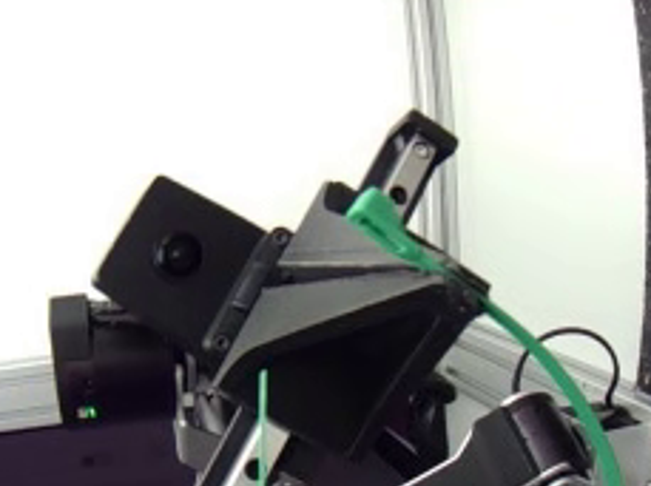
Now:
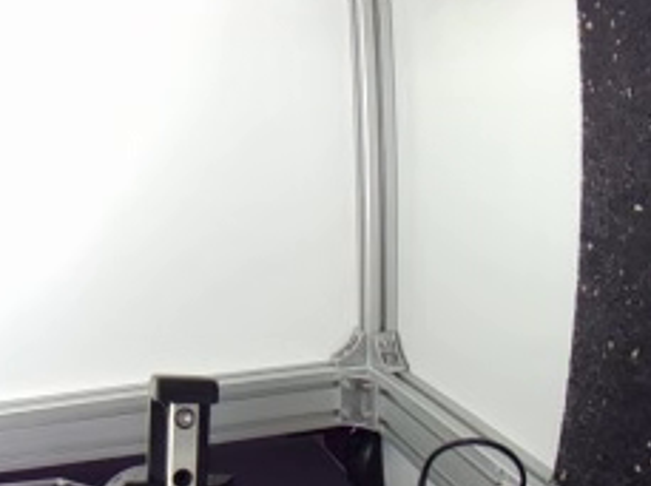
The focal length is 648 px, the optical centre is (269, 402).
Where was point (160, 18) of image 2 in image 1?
out of view
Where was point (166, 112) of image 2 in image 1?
[231, 66]
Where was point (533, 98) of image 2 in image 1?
[587, 30]
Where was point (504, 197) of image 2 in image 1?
[566, 126]
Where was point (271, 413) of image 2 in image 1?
hidden
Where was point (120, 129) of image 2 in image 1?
[188, 81]
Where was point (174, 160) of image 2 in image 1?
[240, 112]
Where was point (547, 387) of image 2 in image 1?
[622, 299]
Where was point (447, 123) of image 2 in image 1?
[504, 69]
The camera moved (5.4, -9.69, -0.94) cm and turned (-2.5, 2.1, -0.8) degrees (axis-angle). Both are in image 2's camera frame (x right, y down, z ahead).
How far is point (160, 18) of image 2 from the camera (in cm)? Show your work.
Match in image 1: out of view, so can't triangulate
Estimated depth ≈ 64.4 cm
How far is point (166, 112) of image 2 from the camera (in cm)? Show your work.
Match in image 1: (231, 66)
Lens distortion: too large to triangulate
Estimated depth ≈ 68.6 cm
